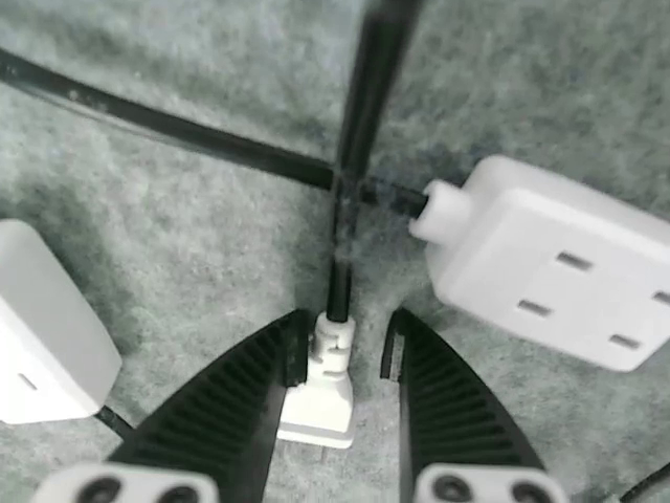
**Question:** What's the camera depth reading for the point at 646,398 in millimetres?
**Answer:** 140 millimetres

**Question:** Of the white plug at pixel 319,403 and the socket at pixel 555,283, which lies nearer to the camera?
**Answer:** the socket

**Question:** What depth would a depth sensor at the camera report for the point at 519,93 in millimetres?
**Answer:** 93 millimetres

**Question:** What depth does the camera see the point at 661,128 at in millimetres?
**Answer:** 94 millimetres

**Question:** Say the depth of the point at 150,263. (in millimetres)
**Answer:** 118 millimetres

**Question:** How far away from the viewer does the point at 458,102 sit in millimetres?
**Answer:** 94 millimetres

